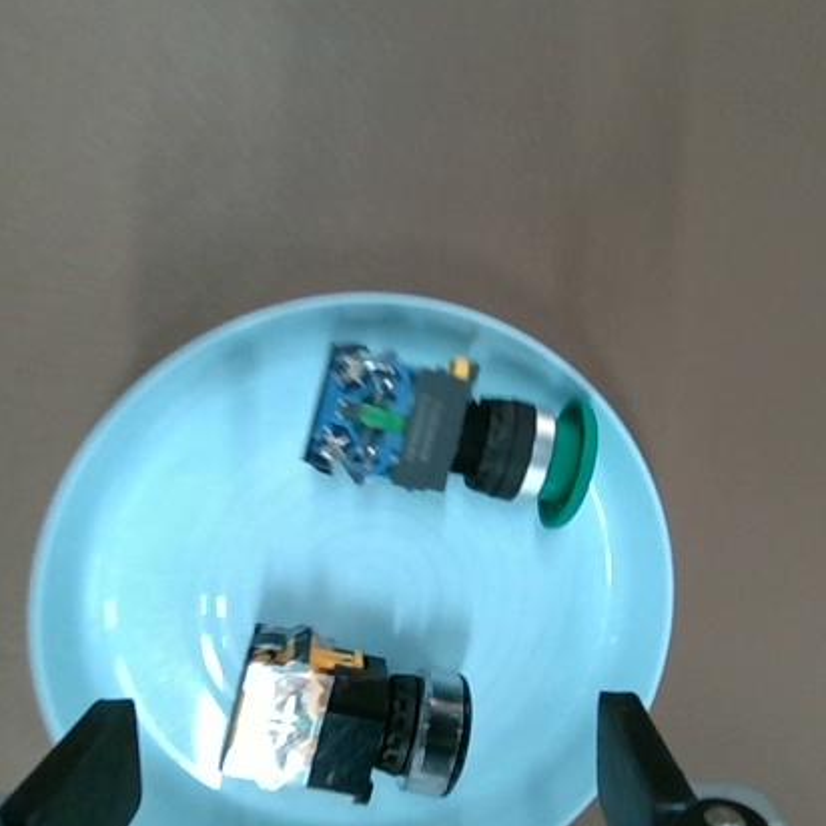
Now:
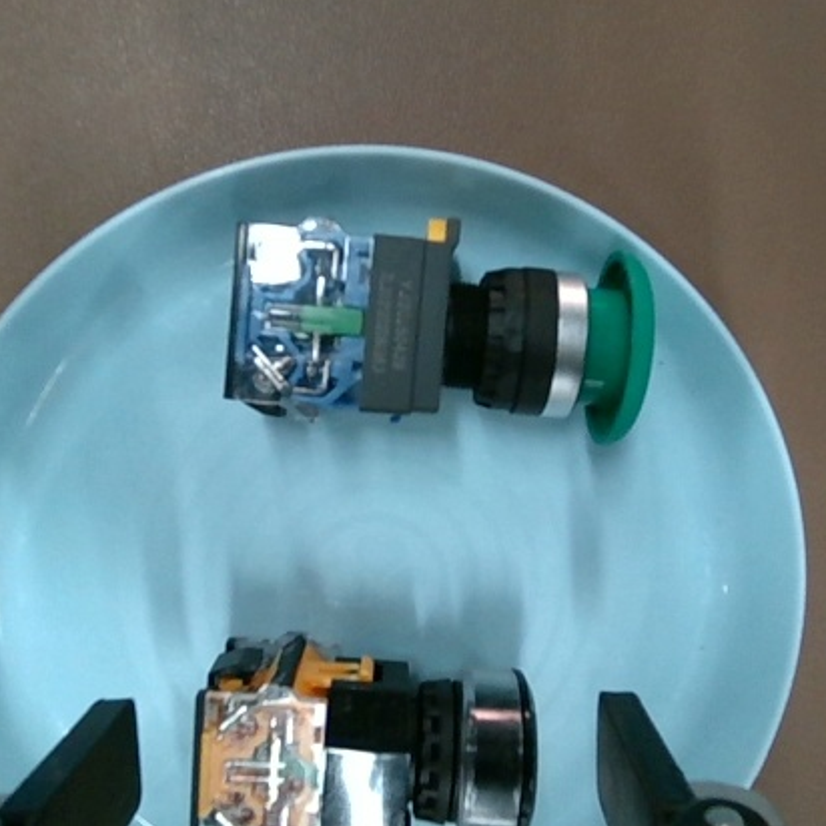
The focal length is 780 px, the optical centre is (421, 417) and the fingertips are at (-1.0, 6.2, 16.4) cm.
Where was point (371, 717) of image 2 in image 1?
[360, 694]
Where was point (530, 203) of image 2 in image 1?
[526, 354]
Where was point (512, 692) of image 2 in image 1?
[458, 690]
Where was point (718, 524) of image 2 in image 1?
[616, 592]
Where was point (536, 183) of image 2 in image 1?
[534, 345]
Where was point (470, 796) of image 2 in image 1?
[420, 758]
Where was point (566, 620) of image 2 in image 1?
[500, 643]
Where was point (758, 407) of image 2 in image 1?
[656, 518]
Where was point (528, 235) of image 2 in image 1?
[519, 372]
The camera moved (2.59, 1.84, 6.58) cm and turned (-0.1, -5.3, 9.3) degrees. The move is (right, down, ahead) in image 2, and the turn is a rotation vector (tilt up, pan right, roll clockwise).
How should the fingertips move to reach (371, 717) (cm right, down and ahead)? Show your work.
Match in image 1: (360, 694)
Lens distortion: small
Corrected for the turn = (360, 694) rotated by (0.1, 5.3, -9.3) degrees = (477, 693)
Disparity in x = 477 - 371 = 106 px
Pixels from centre = 477 - 421 = 56 px
Depth = (focal length * move right - pixels from centre * move ahead) / disparity = (780 * 2.59 - 56 * 6.58) / 106 = (2020.2 - 368.48) / 106 = 1651.72 / 106 = 15.6 cm
Right of the camera = (x - centre x) * depth / focal length = (371 - 421) * 15.6 / 780 = -1.0 cm
Down from the camera = (y - centre y) * depth / focal length = (717 - 417) * 15.6 / 780 = 6.0 cm
Offset = (right, down, depth) - fingertips = (-1.0, 6.0, 15.6) - (-1.0, 6.2, 16.4) = (0.0, -0.2, -0.8) cm
If I closed now, would that point be between the fingertips? yes
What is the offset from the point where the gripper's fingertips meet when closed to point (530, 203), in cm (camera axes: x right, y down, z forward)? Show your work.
Match in image 1: (526, 354)
Lens distortion: small
Corrected for the turn = (526, 354) rotated by (0.1, 5.3, -9.3) degrees = (588, 329)
Disparity in y = 329 - 203 = 126 px
Pixels from centre = 329 - 417 = -88 px
Depth = (focal length * move down - pixels from centre * move ahead) / disparity = (780 * 1.84 - (-88) * 6.58) / 126 = (1435.2 - (-579.04)) / 126 = 2014.24 / 126 = 16.0 cm
Right of the camera = (x - centre x) * depth / focal length = (530 - 421) * 16.0 / 780 = 2.2 cm
Down from the camera = (y - centre y) * depth / focal length = (203 - 417) * 16.0 / 780 = -4.4 cm
Offset = (right, down, depth) - fingertips = (2.2, -4.4, 16.0) - (-1.0, 6.2, 16.4) = (3.2, -10.6, -0.4) cm
If I closed now, would that point be between the fingertips? no
